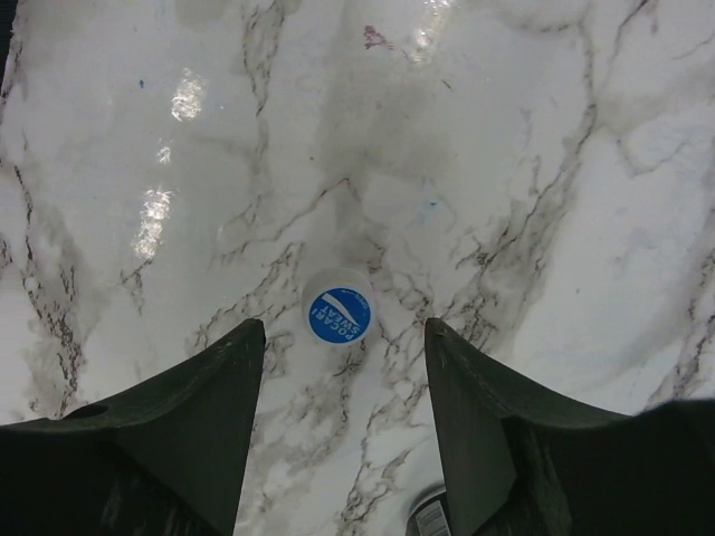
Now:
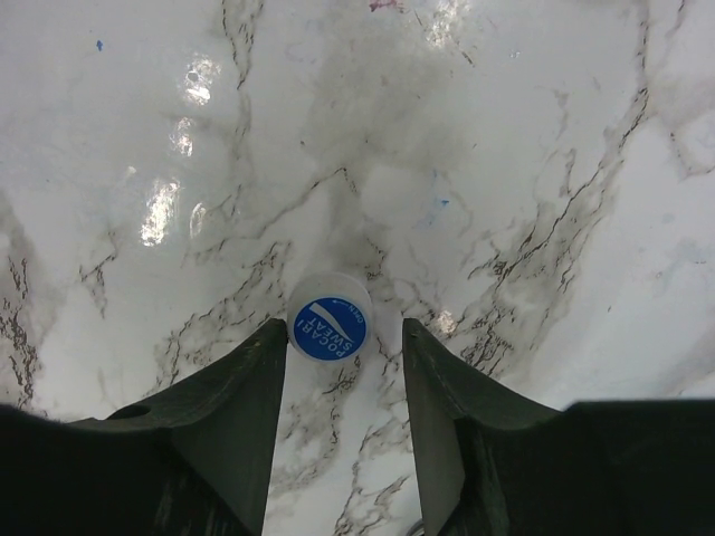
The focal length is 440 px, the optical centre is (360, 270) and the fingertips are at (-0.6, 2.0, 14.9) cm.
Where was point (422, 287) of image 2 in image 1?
[417, 278]
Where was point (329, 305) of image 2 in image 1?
[338, 295]
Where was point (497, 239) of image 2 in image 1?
[478, 234]
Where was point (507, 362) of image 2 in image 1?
[493, 341]
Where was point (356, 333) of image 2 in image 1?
[363, 318]
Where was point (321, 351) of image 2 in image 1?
[332, 335]
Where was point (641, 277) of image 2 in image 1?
[602, 262]
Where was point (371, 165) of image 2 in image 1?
[370, 175]
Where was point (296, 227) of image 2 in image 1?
[307, 229]
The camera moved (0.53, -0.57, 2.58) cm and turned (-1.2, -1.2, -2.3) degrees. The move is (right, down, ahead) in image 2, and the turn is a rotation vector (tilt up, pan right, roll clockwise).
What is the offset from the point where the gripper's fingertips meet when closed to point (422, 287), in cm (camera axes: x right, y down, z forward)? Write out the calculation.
In image 1: (417, 278)
Lens distortion: small
Without the rotation = (417, 278) rotated by (1.2, 1.2, 2.3) degrees = (426, 271)
Shift in y = 271 - 287 = -16 px
Pixels from centre = 271 - 270 = 1 px
Depth = (focal length * move down - pixels from centre * move ahead) / shift = (440 * (-0.57) - 1 * 2.58) / (-16) = (-250.8 - 2.58) / (-16) = -253.38 / (-16) = 15.8 cm
Right of the camera = (x - centre x) * depth / focal length = (422 - 360) * 15.8 / 440 = 2.2 cm
Down from the camera = (y - centre y) * depth / focal length = (287 - 270) * 15.8 / 440 = 0.6 cm
Offset = (right, down, depth) - fingertips = (2.2, 0.6, 15.8) - (-0.6, 2.0, 14.9) = (2.8, -1.4, 0.9) cm
Between the fingers? no
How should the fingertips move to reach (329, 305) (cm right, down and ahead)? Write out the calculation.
In image 1: (338, 295)
Lens distortion: small
Without the rotation = (338, 295) rotated by (1.2, 1.2, 2.3) degrees = (346, 285)
Shift in y = 285 - 305 = -20 px
Pixels from centre = 285 - 270 = 15 px
Depth = (focal length * move down - pixels from centre * move ahead) / shift = (440 * (-0.57) - 15 * 2.58) / (-20) = (-250.8 - 38.7) / (-20) = -289.5 / (-20) = 14.5 cm
Right of the camera = (x - centre x) * depth / focal length = (329 - 360) * 14.5 / 440 = -1.0 cm
Down from the camera = (y - centre y) * depth / focal length = (305 - 270) * 14.5 / 440 = 1.2 cm
Offset = (right, down, depth) - fingertips = (-1.0, 1.2, 14.5) - (-0.6, 2.0, 14.9) = (-0.4, -0.8, -0.4) cm
Between the fingers? yes
